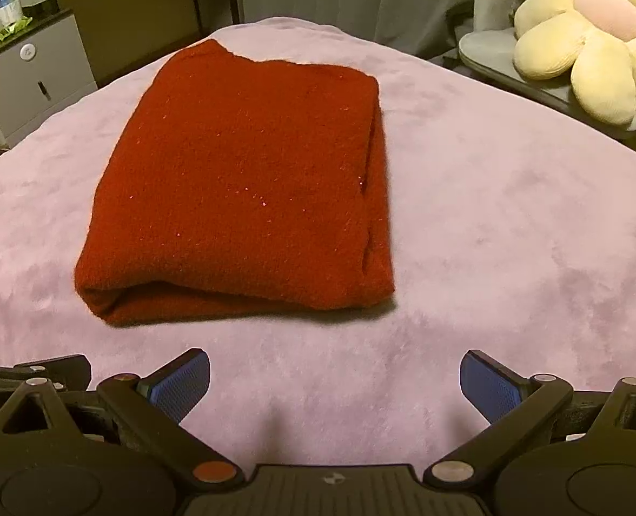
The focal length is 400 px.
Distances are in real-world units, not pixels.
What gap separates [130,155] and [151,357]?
144 millimetres

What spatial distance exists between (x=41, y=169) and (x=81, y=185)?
94 mm

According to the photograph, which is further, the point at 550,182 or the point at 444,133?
the point at 444,133

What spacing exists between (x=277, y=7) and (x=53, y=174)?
54.00 inches

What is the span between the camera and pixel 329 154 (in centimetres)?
26.8

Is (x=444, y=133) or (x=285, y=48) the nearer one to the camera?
(x=444, y=133)

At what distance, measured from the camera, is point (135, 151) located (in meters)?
0.264

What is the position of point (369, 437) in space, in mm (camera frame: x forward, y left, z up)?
(212, -29, -103)

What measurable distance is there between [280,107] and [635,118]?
2.418ft

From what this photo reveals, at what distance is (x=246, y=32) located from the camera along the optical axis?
609mm

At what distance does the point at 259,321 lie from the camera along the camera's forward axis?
26.5 centimetres

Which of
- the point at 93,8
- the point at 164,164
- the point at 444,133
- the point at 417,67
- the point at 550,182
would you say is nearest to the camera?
the point at 164,164

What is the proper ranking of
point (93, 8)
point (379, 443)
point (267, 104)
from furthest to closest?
point (93, 8) > point (267, 104) > point (379, 443)

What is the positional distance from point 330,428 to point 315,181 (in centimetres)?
15.3

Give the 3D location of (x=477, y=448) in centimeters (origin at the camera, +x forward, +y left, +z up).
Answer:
(6.1, -2.8, -3.4)

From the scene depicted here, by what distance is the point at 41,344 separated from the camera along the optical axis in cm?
25.3

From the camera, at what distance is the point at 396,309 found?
26.1cm

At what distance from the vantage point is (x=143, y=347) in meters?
0.253

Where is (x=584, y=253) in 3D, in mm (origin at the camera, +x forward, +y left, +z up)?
(281, -221, 4)

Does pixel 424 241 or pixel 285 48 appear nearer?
pixel 424 241

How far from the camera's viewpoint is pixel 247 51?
54.7 centimetres

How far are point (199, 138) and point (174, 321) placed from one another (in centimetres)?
12.9

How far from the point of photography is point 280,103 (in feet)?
0.989
